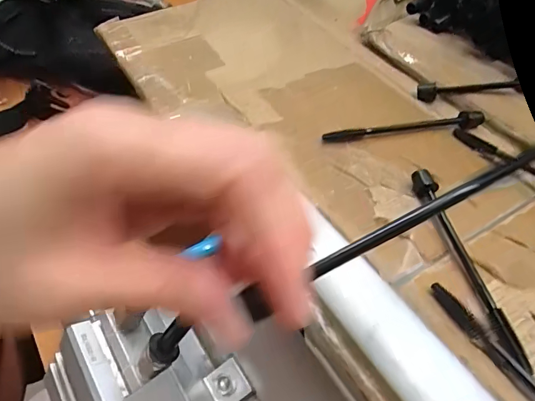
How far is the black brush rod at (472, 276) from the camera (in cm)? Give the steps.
Endpoints: (420, 168), (528, 372)
Physical size ≈ 10.4 cm
Apparent size = sqrt((528 - 420)^2 + (372 - 168)^2) = 231 px
Focal length ≈ 430 px
Distance = focal length * physical size / apparent size = 430 * 10.4 / 231 = 19.4 cm
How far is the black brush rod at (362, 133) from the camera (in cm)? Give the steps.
Endpoints: (322, 135), (484, 118)
Physical size ≈ 9.6 cm
Apparent size = sqrt((484 - 322)^2 + (135 - 118)^2) = 163 px
Distance = focal length * physical size / apparent size = 430 * 9.6 / 163 = 25.3 cm
